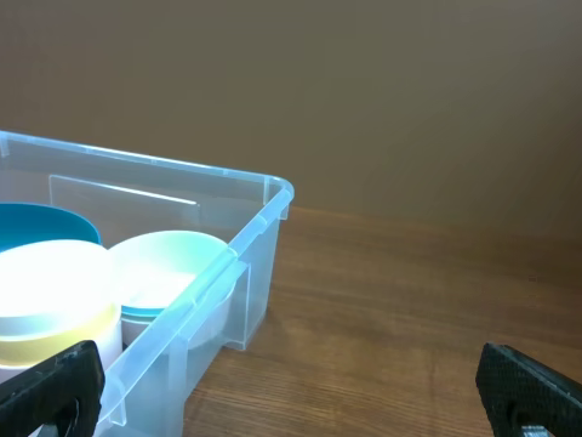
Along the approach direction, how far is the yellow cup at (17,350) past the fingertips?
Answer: Looks like 7.9 centimetres.
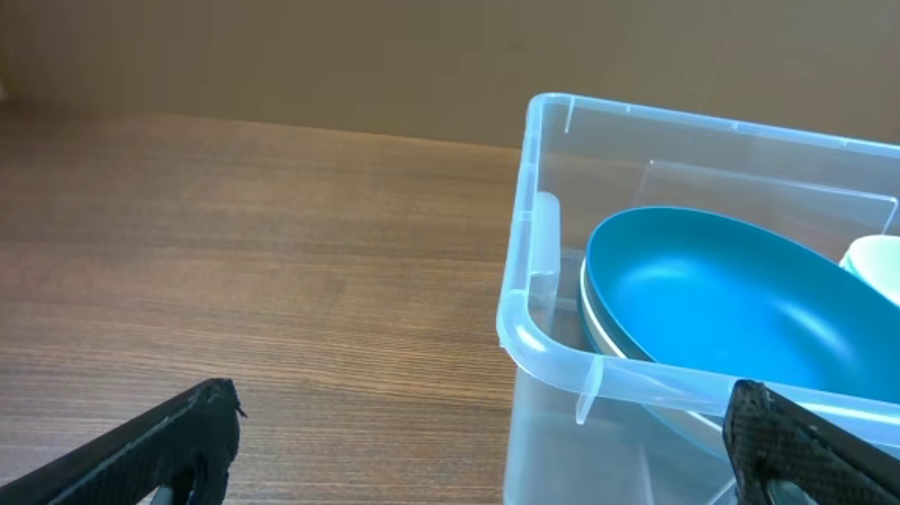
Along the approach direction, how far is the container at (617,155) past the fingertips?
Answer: Looks like 29.8 centimetres.
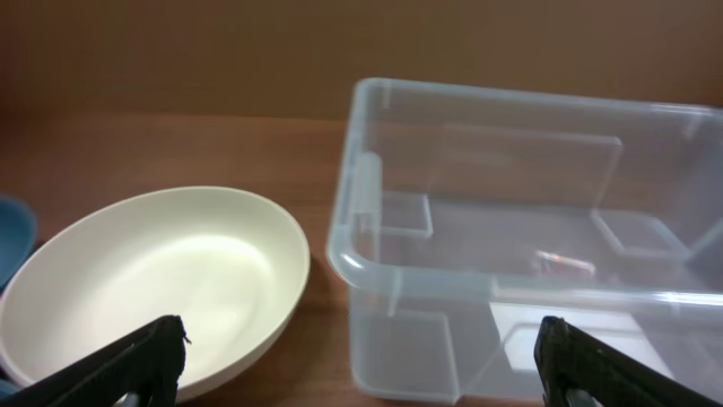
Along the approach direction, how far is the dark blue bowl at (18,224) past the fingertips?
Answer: Looks like 19.5 centimetres.
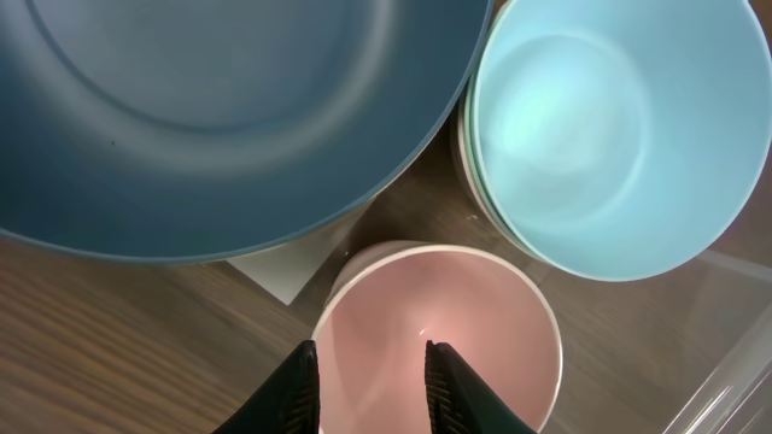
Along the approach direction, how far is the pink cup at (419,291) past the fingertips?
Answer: Looks like 7.7 centimetres.
